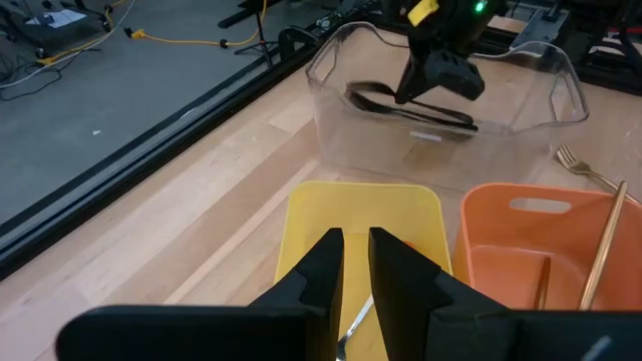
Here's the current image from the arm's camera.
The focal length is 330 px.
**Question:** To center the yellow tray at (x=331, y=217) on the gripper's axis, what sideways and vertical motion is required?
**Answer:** 4 mm to the left, 81 mm down.

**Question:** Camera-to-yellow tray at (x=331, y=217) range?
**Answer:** 313 mm.

